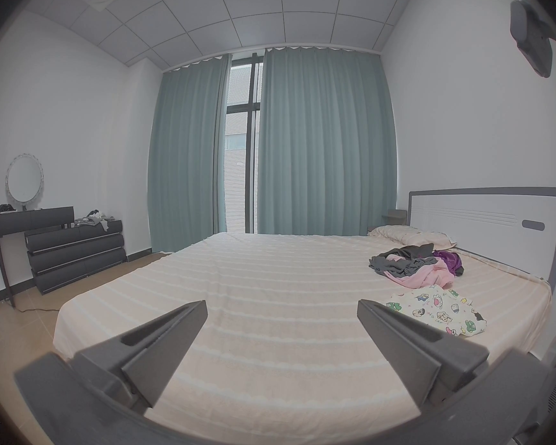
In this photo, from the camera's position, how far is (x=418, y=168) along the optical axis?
4.252ft

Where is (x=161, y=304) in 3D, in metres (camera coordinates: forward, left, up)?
(0.422, 0.365, -0.255)

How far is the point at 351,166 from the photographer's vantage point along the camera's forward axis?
1740 millimetres

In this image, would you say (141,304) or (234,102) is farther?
(234,102)

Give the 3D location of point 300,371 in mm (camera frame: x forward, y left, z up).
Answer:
(245, -41, -279)

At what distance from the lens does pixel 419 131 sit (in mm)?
1194

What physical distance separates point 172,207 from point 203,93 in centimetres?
161.2

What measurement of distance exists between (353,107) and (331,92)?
1.098ft

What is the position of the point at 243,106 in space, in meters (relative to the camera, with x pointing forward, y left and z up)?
(1.901, 0.455, 1.528)

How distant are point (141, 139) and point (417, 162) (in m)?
3.39

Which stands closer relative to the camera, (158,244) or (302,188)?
(302,188)

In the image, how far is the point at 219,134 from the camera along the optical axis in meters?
1.86

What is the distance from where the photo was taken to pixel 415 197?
1.37 m

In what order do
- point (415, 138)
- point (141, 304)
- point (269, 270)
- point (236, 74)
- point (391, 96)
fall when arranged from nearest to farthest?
point (141, 304) → point (269, 270) → point (415, 138) → point (391, 96) → point (236, 74)

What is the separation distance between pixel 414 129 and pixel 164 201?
313.0 cm

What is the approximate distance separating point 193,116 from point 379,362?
8.834 ft

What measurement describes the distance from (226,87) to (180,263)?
2.26 metres

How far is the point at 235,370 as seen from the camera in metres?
0.24

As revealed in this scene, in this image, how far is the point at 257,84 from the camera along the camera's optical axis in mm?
1819

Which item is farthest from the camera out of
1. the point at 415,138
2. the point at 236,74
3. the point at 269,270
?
the point at 236,74

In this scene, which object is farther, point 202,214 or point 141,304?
point 202,214

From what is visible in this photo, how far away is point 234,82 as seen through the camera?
1.86 metres

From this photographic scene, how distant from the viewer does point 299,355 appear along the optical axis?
0.937ft
